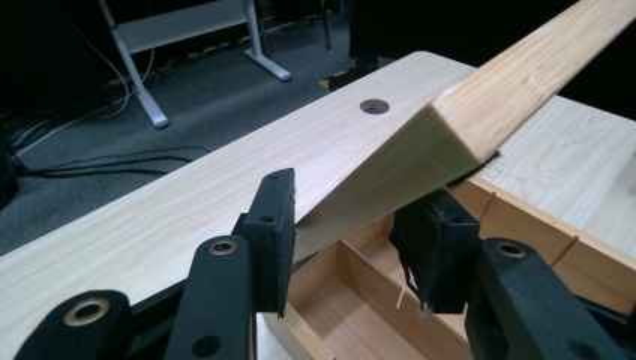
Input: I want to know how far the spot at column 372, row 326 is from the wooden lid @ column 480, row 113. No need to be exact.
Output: It comes to 28cm.
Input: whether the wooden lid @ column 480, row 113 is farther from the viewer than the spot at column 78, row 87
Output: No.
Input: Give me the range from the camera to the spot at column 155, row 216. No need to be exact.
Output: About 40cm from the camera.
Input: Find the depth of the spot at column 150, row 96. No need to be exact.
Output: It's about 177cm away.
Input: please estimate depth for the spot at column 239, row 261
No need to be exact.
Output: It's roughly 7cm from the lens.
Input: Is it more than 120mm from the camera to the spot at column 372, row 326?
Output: Yes.
